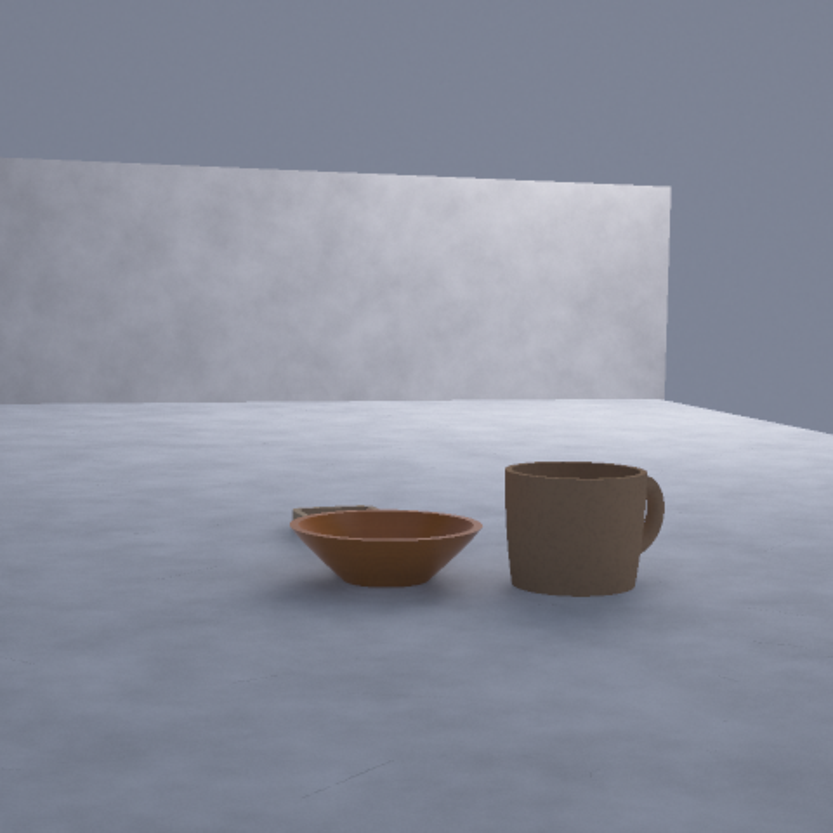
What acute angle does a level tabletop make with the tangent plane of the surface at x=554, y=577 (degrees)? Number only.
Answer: 83
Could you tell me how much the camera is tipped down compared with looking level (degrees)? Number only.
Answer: 5
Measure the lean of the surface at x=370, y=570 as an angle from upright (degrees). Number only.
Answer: 45
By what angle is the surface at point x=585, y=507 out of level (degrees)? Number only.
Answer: 88
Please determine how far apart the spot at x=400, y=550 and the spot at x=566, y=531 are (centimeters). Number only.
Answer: 8.4
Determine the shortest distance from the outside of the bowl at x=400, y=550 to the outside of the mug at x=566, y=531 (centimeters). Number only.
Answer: 1.2
